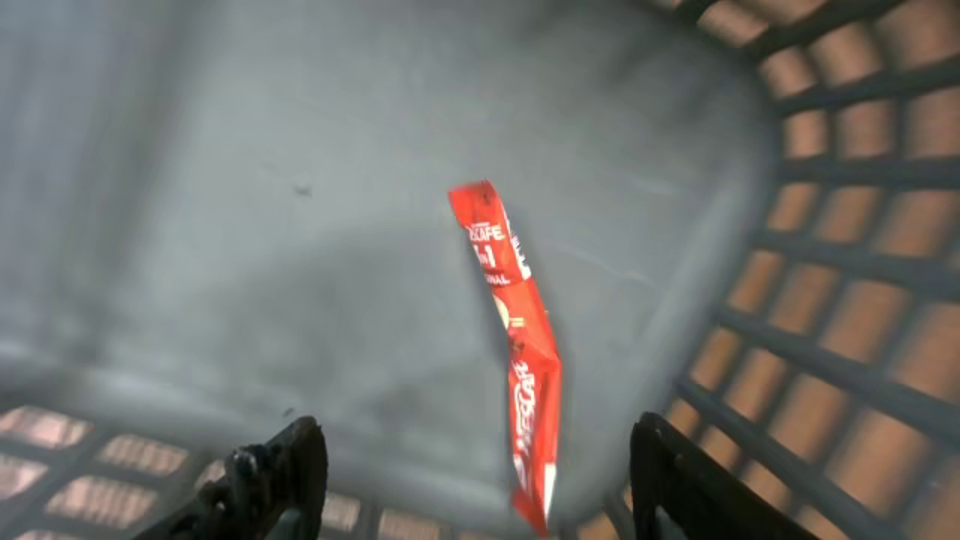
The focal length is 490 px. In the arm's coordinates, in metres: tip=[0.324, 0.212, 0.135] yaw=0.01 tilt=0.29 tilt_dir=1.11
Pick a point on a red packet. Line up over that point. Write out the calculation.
Red packet: at (474, 200)
Where the gripper would land: (443, 296)
Error right in the picture: about 0.013 m
Error up in the picture: about 0.041 m
Picture right, in the arm's axes = (cos(yaw), sin(yaw)) = (cos(0.01), sin(0.01)) = (1.000, 0.010)
Picture up, in the arm's axes = (-sin(yaw), cos(yaw)) = (-0.010, 1.000)
Move = error right * picture right + error up * picture up = 0.013 * (1.000, 0.010) + 0.041 * (-0.010, 1.000) = (0.013, 0.041) m
New position = tip + move = (0.324, 0.212) + (0.013, 0.041) = (0.337, 0.253) m
Length of the move = sqrt(0.013^2 + 0.041^2) = 0.043 m
Already lined up (within 0.02 m)? 0.043 >= 0.02, so no
